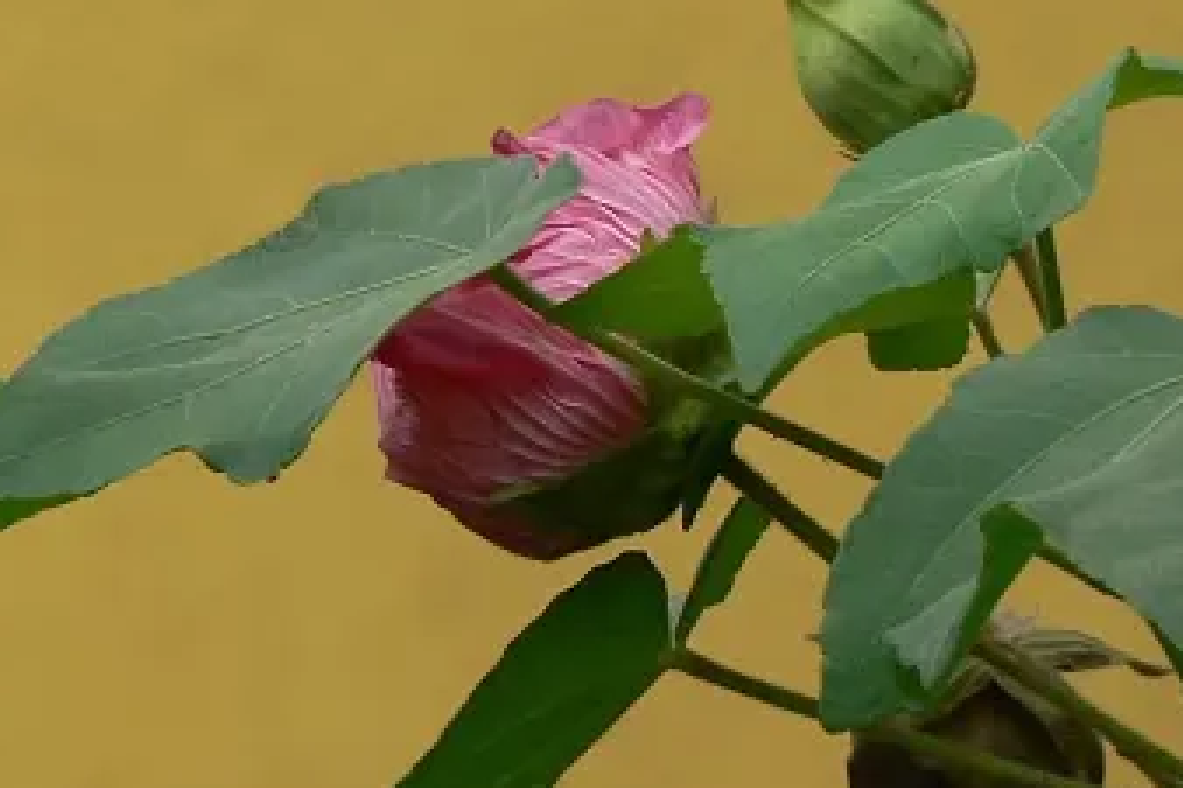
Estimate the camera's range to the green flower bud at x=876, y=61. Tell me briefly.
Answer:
Roughly 21.0 in.
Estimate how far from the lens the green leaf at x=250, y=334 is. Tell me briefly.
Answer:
18.8 in or so.
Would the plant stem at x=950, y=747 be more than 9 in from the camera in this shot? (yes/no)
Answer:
yes
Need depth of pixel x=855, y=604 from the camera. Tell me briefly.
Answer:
Roughly 17.1 in.
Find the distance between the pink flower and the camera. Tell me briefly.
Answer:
18.6 in or so.
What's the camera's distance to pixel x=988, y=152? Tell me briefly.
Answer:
Somewhere near 18.4 in.
